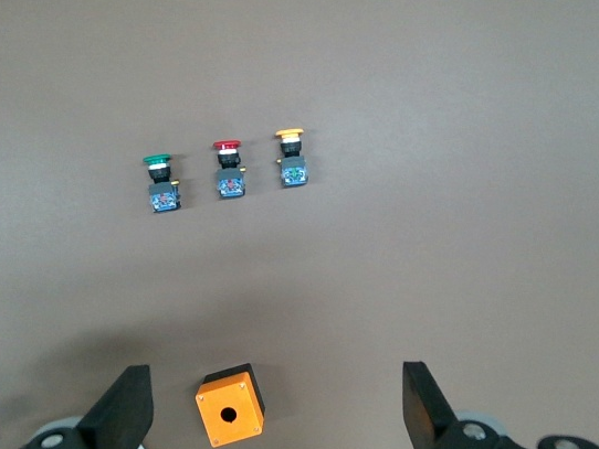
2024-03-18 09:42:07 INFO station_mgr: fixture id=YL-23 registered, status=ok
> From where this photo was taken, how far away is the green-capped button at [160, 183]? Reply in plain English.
Somewhere near 586 mm.
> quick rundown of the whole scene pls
The camera looks down on a plain grey surface with three small capped parts in a loose row toward the upper left. An orange box with a black edge and a dark round hole sits near the bottom, between two dark gripper fingers that are spread apart. The rest of the surface is empty apart from soft shadows.
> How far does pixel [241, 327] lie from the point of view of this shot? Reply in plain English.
Depth: 638 mm.
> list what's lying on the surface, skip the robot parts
Three push-button-like parts with green, red and yellow caps, and an orange and black box with a round hole in it.
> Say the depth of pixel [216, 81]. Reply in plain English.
That's 600 mm.
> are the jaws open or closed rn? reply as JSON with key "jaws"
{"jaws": "open"}
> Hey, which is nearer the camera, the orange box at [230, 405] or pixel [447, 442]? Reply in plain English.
Pixel [447, 442] is in front.
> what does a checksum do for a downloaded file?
It lets you check that the file arrived without being corrupted or changed.
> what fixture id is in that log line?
The fixture id is YL-23.
